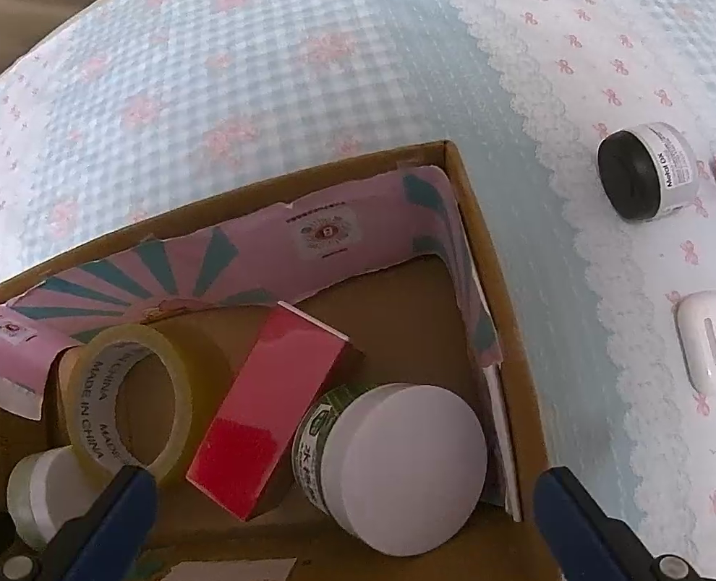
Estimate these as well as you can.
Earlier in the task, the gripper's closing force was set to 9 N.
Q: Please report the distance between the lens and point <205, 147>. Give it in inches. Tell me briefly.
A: The camera is separated from point <205, 147> by 12.8 inches.
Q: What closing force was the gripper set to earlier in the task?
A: The gripper's closing force was set to 9 N.
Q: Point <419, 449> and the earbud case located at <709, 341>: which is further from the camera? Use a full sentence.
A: Comparing point <419, 449> with the earbud case located at <709, 341>, the object at greater depth is the earbud case located at <709, 341>.
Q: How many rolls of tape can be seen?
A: There is one roll of tape.
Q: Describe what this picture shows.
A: A gripper is positioned over an open cardboard box holding a roll of tape, a red box and white-lidded jars, with a black-lidded jar and a white object outside it on a patterned cloth.
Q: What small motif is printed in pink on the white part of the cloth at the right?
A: Little ribbon bows
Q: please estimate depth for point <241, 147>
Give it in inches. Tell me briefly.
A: Along the camera's viewing axis, point <241, 147> is 12.4 inches out.
